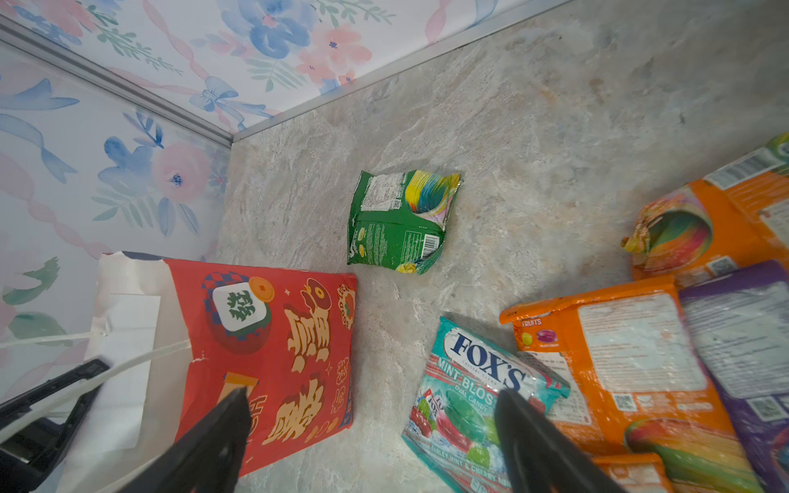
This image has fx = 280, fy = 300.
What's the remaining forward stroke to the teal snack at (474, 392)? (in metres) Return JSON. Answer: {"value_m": 0.124}
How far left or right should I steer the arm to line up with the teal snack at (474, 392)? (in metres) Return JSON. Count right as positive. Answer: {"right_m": 0.105}
